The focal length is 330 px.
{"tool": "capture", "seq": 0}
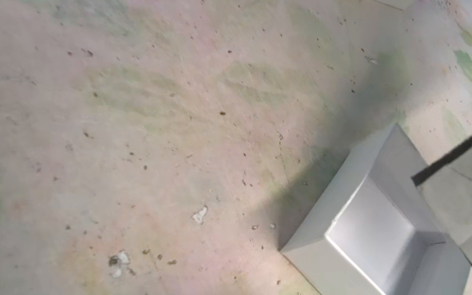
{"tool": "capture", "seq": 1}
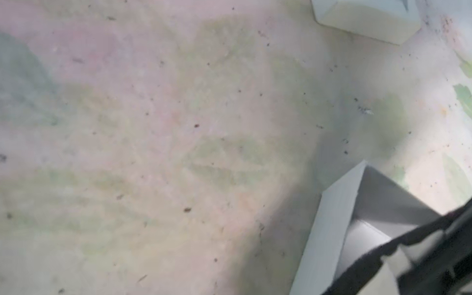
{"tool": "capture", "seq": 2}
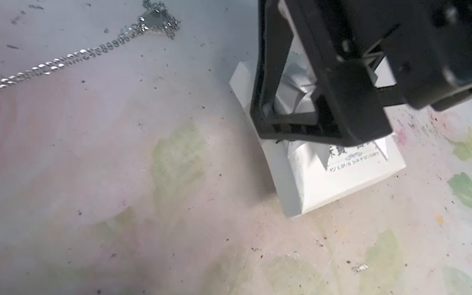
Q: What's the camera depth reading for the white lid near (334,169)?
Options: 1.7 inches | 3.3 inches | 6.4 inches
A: 6.4 inches
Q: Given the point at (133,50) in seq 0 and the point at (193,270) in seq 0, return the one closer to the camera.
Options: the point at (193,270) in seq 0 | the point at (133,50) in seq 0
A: the point at (193,270) in seq 0
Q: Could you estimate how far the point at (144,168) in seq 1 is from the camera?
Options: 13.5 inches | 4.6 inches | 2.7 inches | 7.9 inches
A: 4.6 inches
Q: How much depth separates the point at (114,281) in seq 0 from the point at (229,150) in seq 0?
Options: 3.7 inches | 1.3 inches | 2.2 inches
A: 1.3 inches
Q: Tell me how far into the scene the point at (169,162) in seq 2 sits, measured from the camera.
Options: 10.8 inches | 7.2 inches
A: 7.2 inches
